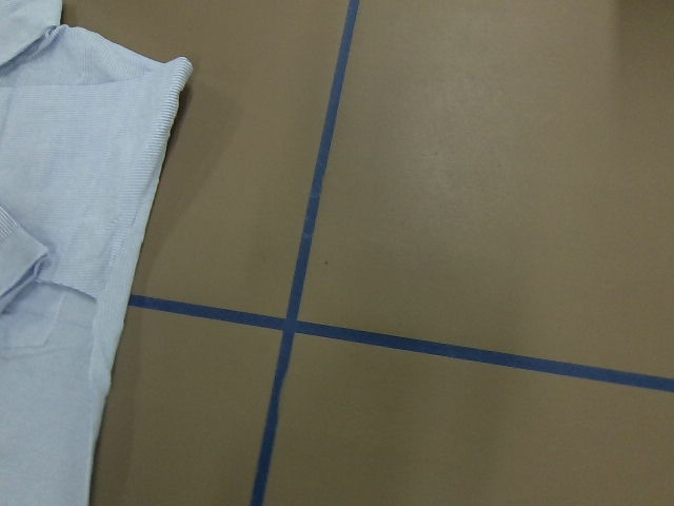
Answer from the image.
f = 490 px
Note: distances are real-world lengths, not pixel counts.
- Distance (point (443, 27), point (338, 271)): 26 centimetres
- depth to point (246, 480): 37 centimetres
- point (30, 273) depth value: 43 centimetres
- deeper of point (443, 27) and point (544, 386): Point (443, 27)
- viewer distance to point (229, 456): 38 centimetres
- spatial distance point (412, 348) to point (30, 273): 34 centimetres
- point (412, 348) depth from viewpoint: 39 centimetres
- depth reading for point (338, 271): 41 centimetres
